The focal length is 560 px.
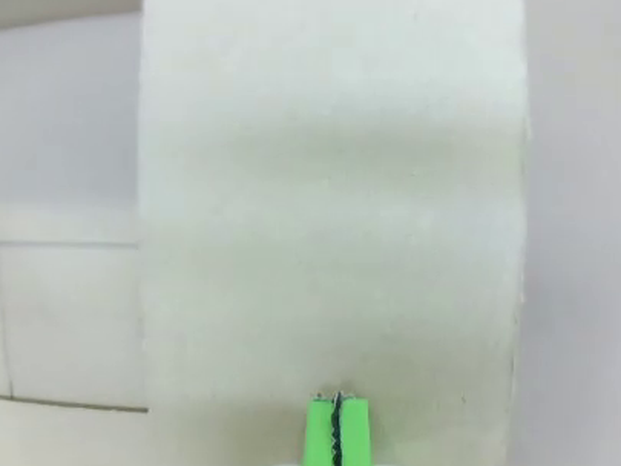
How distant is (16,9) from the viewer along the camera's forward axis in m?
0.253

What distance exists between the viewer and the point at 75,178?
0.285 metres

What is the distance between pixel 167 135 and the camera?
0.571ft

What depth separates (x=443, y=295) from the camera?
0.169 m

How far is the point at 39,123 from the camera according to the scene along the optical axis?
0.927 feet

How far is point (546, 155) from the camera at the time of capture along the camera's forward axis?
11.05 inches

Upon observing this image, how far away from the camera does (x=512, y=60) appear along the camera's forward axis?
0.164 meters

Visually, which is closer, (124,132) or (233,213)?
(233,213)

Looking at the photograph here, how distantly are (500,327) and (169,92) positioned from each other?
0.130m

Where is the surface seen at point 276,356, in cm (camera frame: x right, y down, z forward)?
(-1.1, 3.9, 17.5)

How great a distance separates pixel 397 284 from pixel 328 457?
0.226 ft

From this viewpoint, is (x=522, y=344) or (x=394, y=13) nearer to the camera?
(x=394, y=13)

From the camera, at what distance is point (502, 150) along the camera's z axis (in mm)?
166

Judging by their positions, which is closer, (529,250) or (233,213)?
(233,213)

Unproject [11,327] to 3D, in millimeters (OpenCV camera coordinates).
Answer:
(-176, 52, 291)

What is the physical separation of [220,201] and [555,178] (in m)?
0.195

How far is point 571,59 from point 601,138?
0.155 feet

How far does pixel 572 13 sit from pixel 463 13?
0.518ft

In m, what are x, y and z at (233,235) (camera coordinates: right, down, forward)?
(-0.024, 0.001, 0.174)

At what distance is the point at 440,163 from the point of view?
168 millimetres

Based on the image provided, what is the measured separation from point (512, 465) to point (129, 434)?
0.225 meters
